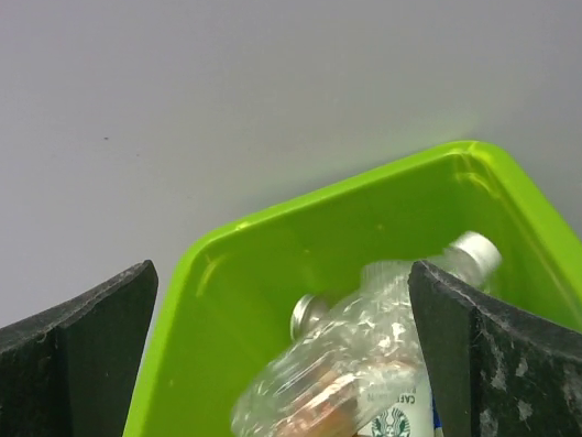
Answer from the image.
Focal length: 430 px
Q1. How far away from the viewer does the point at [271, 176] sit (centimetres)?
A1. roughly 40.2 cm

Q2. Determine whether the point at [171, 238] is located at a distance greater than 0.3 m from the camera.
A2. yes

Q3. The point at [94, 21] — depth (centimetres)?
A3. roughly 33.1 cm

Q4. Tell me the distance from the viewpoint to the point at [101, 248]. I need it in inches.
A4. roughly 19.3 in

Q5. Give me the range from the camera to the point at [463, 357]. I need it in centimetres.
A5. roughly 9.9 cm

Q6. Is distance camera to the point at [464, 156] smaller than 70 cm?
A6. yes

